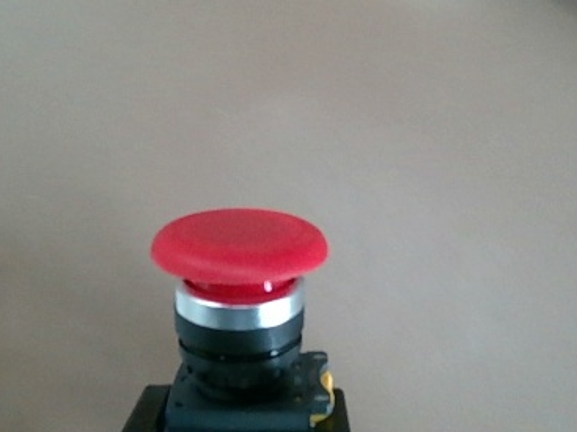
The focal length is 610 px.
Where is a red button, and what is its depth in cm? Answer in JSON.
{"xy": [236, 255], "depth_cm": 13.0}
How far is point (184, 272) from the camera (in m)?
0.129
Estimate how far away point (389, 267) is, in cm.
47.1
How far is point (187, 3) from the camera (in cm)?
49.8
